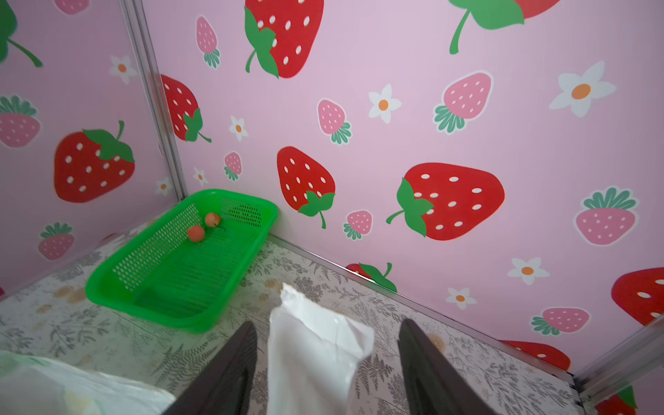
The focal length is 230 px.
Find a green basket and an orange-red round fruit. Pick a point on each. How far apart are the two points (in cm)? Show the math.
Green basket: at (169, 280), depth ≈ 55.5 cm
Orange-red round fruit: at (194, 232), depth ≈ 64.1 cm
Offset in the image plane ≈ 9.7 cm
Depth offset = 64.1 - 55.5 = 8.6 cm
Distance = √(offset in the image plane² + depth offset²) = √(9.7² + 8.6²) = 13.0 cm
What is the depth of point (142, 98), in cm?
66.2
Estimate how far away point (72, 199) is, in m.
0.588
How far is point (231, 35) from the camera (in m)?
0.518
